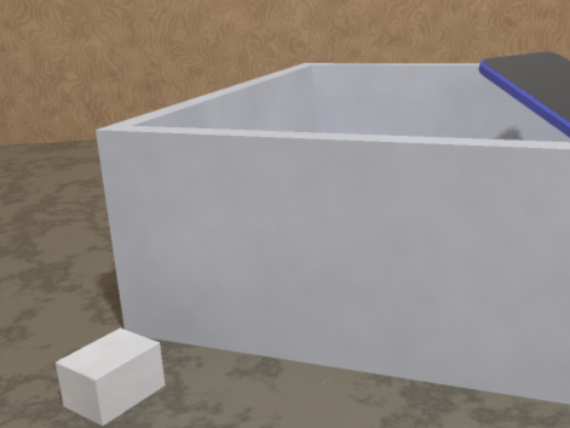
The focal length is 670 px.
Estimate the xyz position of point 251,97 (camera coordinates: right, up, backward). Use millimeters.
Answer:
(-25, 85, -493)

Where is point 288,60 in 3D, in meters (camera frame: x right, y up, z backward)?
(0.005, 0.209, -0.908)

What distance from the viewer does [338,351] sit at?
342 millimetres

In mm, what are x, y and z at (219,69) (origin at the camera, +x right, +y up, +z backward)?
(-87, 194, -907)

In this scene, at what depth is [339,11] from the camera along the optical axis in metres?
0.891

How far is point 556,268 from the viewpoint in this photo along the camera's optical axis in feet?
0.935

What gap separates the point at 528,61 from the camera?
460mm

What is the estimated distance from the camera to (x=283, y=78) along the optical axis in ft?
1.787

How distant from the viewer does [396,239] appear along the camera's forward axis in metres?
0.310

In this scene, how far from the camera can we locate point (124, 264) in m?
0.380

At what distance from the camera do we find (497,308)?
0.301 meters

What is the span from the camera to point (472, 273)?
301 mm
